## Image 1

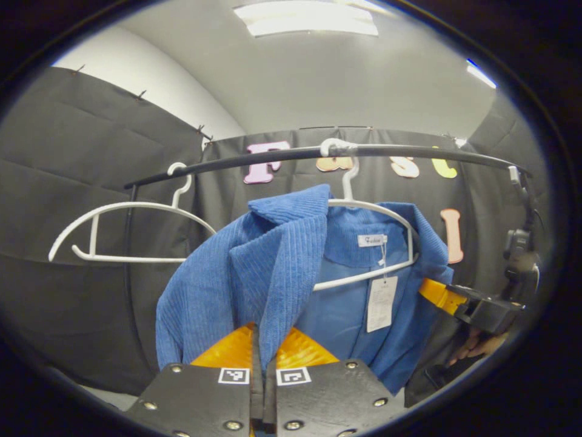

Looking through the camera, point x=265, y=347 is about 0.3 ft away.
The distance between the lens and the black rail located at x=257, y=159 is 0.9 ft.
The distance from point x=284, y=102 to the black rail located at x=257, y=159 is 8.4 ft.
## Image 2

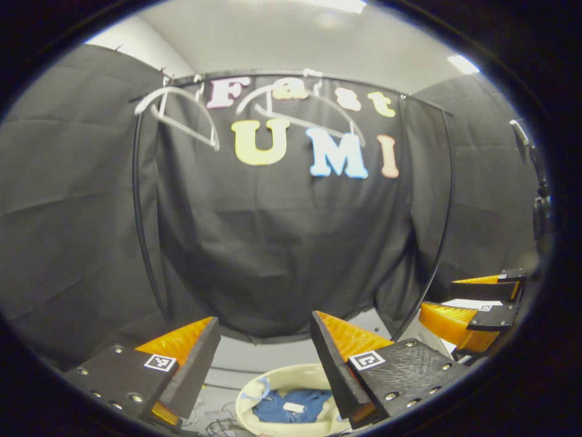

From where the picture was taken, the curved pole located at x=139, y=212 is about 1.4 ft away.
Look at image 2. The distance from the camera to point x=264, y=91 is 3.2 ft.
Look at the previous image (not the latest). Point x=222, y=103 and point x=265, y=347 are 9.7 ft apart.
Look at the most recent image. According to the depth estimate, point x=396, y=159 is 3.3 ft from the camera.
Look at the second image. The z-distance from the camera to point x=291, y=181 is 3.2 ft.
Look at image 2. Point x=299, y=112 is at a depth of 3.2 ft.
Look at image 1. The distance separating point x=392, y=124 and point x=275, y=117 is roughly 5.8 ft.
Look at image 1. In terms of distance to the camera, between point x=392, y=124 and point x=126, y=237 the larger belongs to point x=392, y=124.
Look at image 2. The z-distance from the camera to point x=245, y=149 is 3.2 ft.
